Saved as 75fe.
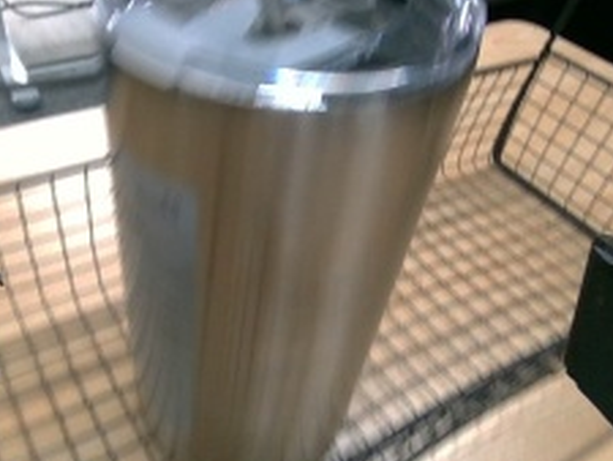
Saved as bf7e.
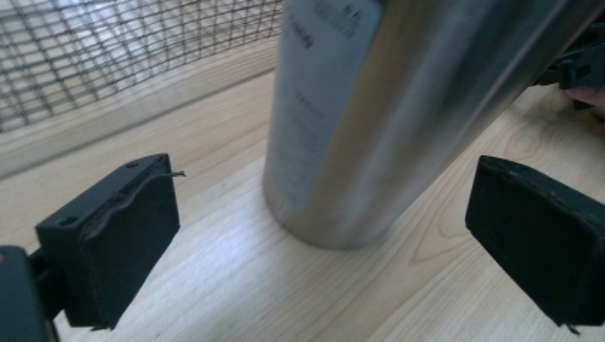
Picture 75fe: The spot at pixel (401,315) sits 295mm from the camera.
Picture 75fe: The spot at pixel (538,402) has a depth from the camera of 266mm.
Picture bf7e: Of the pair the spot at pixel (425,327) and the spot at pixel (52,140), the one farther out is the spot at pixel (52,140).
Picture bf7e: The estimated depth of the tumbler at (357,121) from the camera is 100mm.
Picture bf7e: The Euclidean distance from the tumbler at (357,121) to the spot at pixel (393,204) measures 54mm.
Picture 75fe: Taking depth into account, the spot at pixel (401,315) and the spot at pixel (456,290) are 38mm apart.
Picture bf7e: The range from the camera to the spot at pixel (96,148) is 193mm.
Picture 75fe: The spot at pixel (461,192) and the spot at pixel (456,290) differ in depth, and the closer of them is the spot at pixel (456,290).
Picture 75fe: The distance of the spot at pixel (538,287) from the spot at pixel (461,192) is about 80mm.
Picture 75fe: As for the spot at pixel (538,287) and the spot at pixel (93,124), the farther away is the spot at pixel (93,124).
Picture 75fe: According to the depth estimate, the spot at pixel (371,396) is 255mm from the camera.
